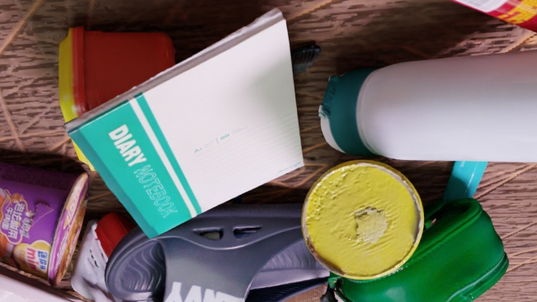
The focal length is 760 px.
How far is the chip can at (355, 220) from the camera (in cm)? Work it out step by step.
Edges: (300, 220), (423, 220)
Physical size across the line of sight ~ 8.9 cm
Apparent size = 423 - 300 = 123 px
Depth = focal length * physical size / apparent size = 760 * 8.9 / 123 = 55.0 cm
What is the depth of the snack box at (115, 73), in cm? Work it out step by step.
Edges: (59, 100), (171, 40)
Physical size across the line of sight ~ 9.1 cm
Apparent size = sqrt((171 - 59)**2 + (100 - 40)**2) = 127 px
Depth = focal length * physical size / apparent size = 760 * 9.1 / 127 = 54.5 cm
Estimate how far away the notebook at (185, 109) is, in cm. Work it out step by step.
Edges: (76, 144), (287, 27)
Physical size across the line of sight ~ 17.7 cm
Apparent size = sqrt((287 - 76)**2 + (144 - 27)**2) = 241 px
Depth = focal length * physical size / apparent size = 760 * 17.7 / 241 = 55.8 cm
